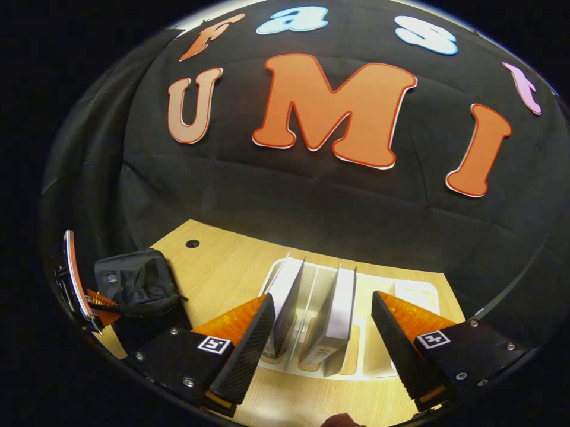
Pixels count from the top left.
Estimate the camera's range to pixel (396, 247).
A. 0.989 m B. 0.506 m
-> B.
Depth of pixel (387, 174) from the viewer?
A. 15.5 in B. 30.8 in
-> A.
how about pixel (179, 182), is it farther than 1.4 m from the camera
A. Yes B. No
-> B.
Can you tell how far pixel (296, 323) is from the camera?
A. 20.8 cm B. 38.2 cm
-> B.
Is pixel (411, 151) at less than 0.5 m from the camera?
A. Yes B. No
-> A.
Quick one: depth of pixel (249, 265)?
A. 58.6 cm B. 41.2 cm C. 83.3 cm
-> A.
